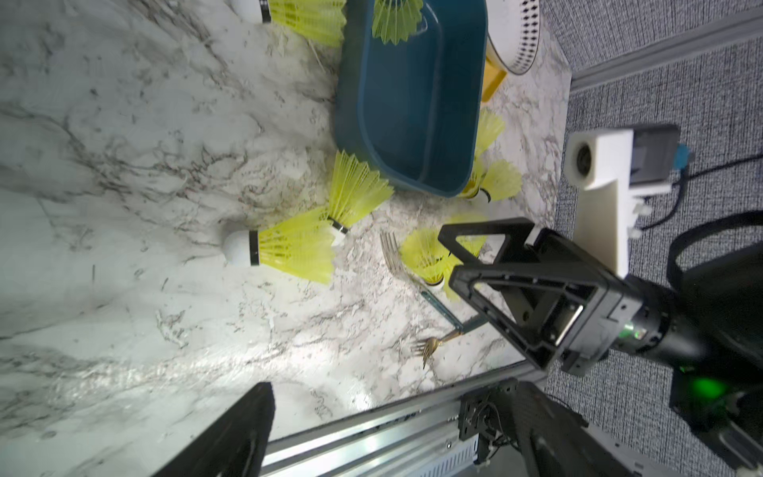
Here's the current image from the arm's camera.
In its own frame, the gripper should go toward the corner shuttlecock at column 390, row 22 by 0.2 centimetres right and 15.7 centimetres up.
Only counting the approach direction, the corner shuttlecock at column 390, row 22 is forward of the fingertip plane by 29.1 centimetres.
